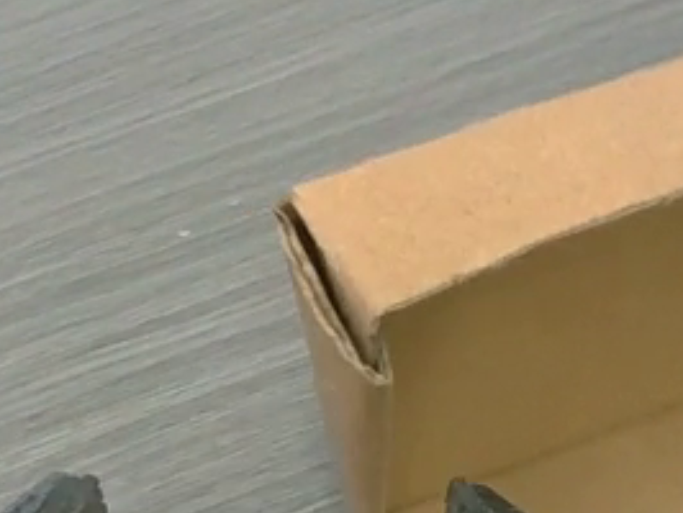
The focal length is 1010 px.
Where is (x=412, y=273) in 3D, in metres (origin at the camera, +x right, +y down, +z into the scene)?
(0.009, 0.003, 0.139)

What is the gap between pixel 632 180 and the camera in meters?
0.15

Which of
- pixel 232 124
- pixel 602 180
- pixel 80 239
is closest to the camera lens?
pixel 602 180

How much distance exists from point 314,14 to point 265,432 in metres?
0.17

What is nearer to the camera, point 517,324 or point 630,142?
point 630,142

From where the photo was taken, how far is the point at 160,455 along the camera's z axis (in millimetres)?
266

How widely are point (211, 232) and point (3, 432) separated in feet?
0.28

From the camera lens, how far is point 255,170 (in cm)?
32.7

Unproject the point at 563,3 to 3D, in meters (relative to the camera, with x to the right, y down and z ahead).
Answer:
(0.075, -0.084, 0.357)

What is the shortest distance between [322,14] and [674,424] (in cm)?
19.6

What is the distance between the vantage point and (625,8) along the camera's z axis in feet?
1.15

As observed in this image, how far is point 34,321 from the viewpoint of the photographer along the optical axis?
300mm

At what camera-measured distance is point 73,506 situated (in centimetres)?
12.9

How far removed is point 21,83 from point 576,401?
0.24 m

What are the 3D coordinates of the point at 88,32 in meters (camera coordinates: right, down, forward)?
(-0.094, -0.083, 0.383)

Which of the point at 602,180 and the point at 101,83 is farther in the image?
the point at 101,83

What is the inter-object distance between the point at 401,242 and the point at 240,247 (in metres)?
0.17

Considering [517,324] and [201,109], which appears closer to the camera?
[517,324]

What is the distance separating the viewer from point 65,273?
0.31 meters

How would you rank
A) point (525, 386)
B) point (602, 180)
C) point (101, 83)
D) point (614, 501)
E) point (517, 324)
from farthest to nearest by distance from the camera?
point (101, 83) > point (614, 501) > point (525, 386) > point (517, 324) > point (602, 180)

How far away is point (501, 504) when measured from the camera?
0.435ft

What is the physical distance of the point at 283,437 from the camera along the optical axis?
26.5 cm

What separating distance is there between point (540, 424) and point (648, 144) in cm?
10.1
